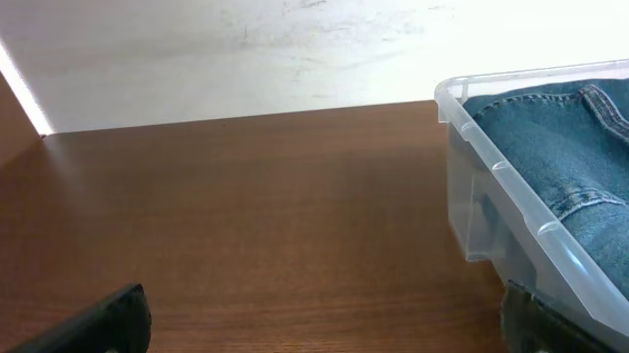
nearer the camera? the spot at (552, 173) or the spot at (296, 39)
(A) the spot at (296, 39)
(B) the spot at (552, 173)
=> B
Tell me by how much the spot at (323, 306) is farther from the camera than the spot at (622, 218).
(A) 8.7 cm
(B) 14.7 cm
=> B
Is the distance from the camera to the spot at (50, 236) greater than the distance to the spot at (506, 8)?
(A) Yes
(B) No
=> B
Estimate the distance between the camera and the pale wall at (250, 39).
(A) 201.3 cm
(B) 107.2 cm
(C) 57.1 cm
=> C
